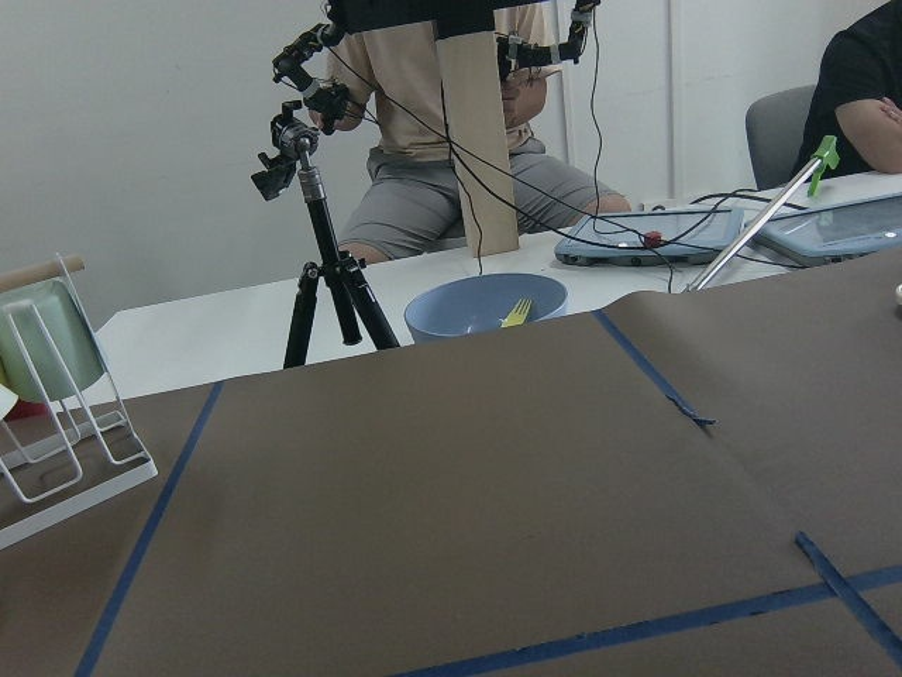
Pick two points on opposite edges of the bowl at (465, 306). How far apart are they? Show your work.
True size ≈ 19.6 cm
Edge pixels: (404, 317), (565, 289)
Apparent size = sqrt((565 - 404)^2 + (317 - 289)^2) = 163 px
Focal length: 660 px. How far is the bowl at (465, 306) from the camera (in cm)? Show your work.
Distance from the camera = focal length * true size / apparent size = 660 * 19.6 / 163 = 79.4 cm
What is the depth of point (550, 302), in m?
0.807
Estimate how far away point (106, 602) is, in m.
0.402
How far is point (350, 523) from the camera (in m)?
0.434
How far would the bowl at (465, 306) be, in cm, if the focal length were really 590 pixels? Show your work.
Distance from the camera = focal length * true size / apparent size = 590 * 19.6 / 163 = 70.9 cm
